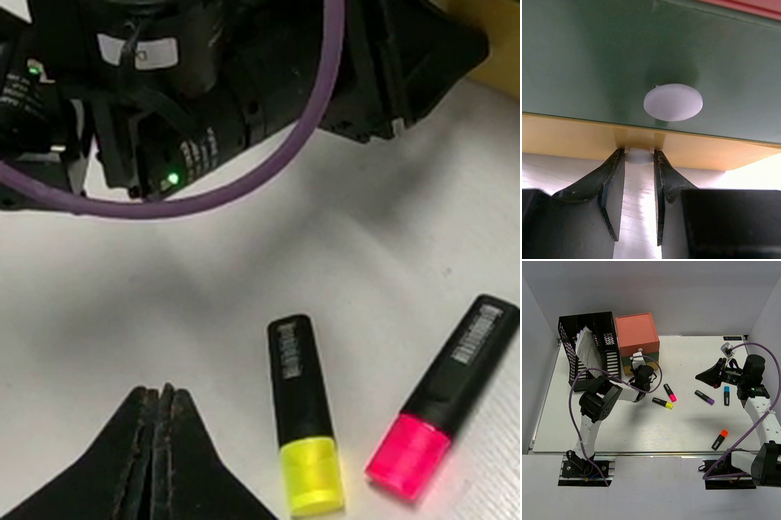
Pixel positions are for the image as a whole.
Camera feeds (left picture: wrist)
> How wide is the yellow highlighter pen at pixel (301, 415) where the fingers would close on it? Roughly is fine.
3 centimeters
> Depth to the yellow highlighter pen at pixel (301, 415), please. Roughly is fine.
40 centimeters
